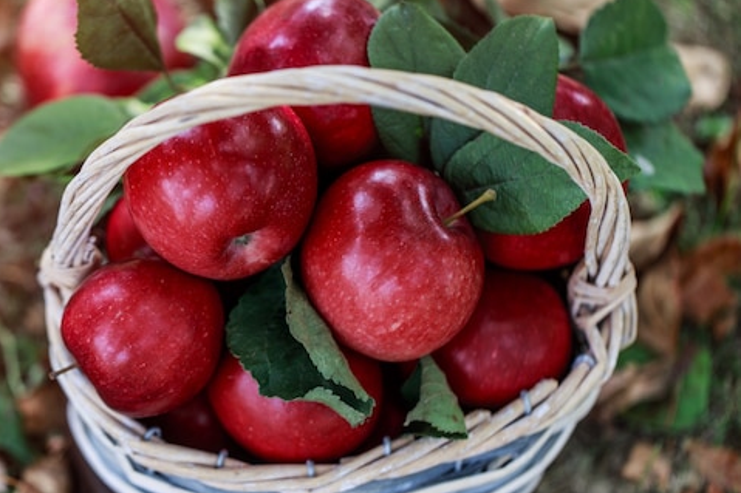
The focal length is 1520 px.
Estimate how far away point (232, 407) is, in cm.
60.8
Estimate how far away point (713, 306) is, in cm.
82.0
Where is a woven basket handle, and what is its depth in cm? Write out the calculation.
Location: (324, 93)
Edges: (87, 158), (593, 149)
Size in pixels = sqrt((593 - 87)^2 + (158 - 149)^2) = 506 px
Physical size ≈ 17.8 cm
Depth = focal length * physical size / size in pixels = 1520 * 17.8 / 506 = 53.5 cm
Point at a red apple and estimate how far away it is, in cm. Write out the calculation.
Location: (392, 260)
Edges: (370, 163), (413, 359)
Size in pixels = sqrt((413 - 370)^2 + (359 - 163)^2) = 201 px
Physical size ≈ 7.7 cm
Depth = focal length * physical size / size in pixels = 1520 * 7.7 / 201 = 58.2 cm
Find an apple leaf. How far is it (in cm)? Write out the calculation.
Location: (523, 183)
Edges: (454, 187), (636, 170)
Size in pixels = sqrt((636 - 454)^2 + (187 - 170)^2) = 183 px
Physical size ≈ 7.1 cm
Depth = focal length * physical size / size in pixels = 1520 * 7.1 / 183 = 59.0 cm
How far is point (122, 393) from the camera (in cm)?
59.5
